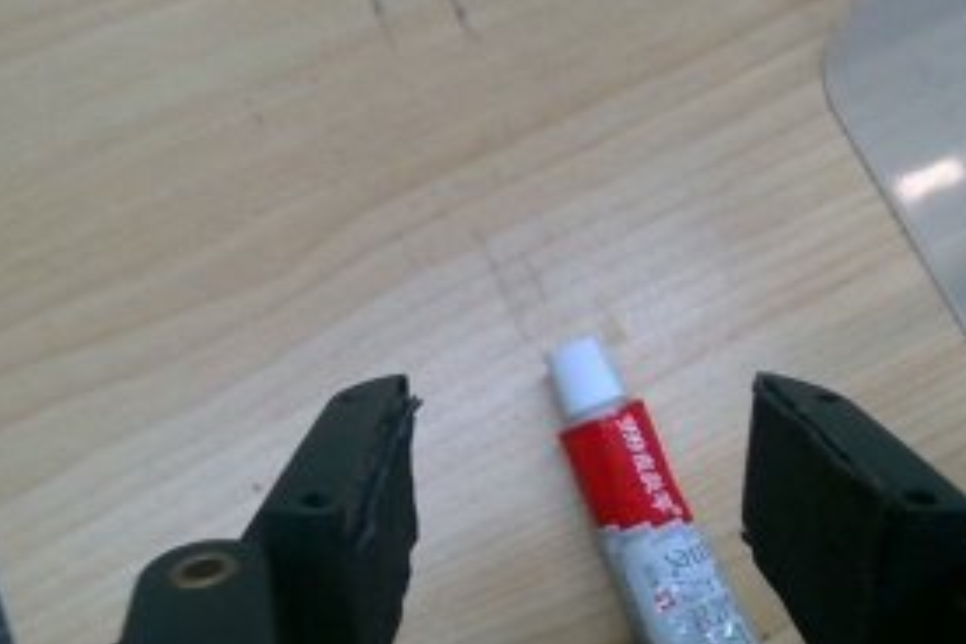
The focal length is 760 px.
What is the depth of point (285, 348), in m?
0.194
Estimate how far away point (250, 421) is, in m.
0.191
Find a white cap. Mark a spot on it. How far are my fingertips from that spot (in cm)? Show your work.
Where the fingertips would meet: at (568, 405), depth ≈ 11.2 cm
White cap: at (586, 383), depth ≈ 17.6 cm
Forward = object depth - fingertip depth = 17.6 - 11.2 = 6.4 cm
Right of the fingertips ≈ 1.0 cm
Down from the fingertips ≈ -0.4 cm
Total distance = √(forward² + right² + down²) = √(6.4² + 1.0² + (-0.4)²) = 6.5 cm
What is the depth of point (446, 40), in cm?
21.0
